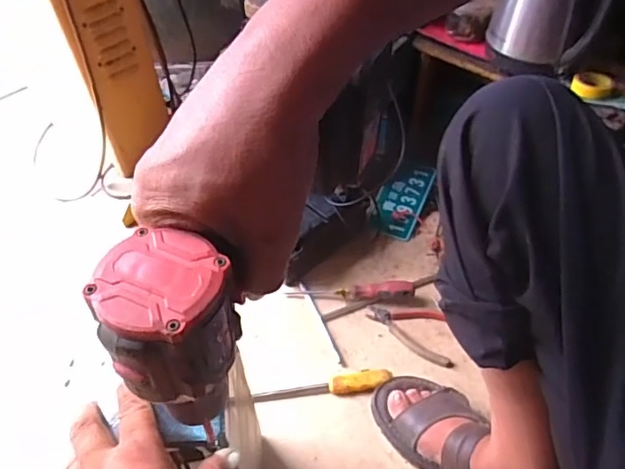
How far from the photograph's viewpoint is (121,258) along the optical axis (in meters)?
0.232

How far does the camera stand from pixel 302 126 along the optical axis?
23.4cm

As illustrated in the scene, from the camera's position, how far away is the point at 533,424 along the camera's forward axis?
1.738ft

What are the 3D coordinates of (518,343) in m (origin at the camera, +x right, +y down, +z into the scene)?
(0.183, 0.096, 0.456)

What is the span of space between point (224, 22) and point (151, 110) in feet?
1.430

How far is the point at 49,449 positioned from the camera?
779 mm

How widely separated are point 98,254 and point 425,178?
675 millimetres

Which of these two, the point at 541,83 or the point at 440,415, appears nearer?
the point at 541,83

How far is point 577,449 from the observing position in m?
0.400

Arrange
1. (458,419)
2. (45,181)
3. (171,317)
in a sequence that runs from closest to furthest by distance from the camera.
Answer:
(171,317), (458,419), (45,181)

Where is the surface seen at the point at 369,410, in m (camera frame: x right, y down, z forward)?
(0.084, 0.259, 0.755)

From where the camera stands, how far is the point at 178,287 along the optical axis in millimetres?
222

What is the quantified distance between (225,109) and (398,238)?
31.70 inches

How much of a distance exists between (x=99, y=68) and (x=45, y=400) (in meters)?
0.562

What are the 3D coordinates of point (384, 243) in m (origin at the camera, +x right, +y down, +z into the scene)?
(0.140, 0.018, 0.994)

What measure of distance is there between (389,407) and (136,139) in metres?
0.706

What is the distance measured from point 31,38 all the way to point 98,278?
53.28 inches

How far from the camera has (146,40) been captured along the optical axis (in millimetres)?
937

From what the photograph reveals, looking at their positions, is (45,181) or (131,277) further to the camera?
(45,181)

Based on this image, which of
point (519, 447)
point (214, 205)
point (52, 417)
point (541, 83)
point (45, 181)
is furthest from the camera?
point (45, 181)

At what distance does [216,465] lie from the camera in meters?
0.369

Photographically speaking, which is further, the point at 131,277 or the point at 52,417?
the point at 52,417

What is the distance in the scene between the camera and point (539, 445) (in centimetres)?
53.4
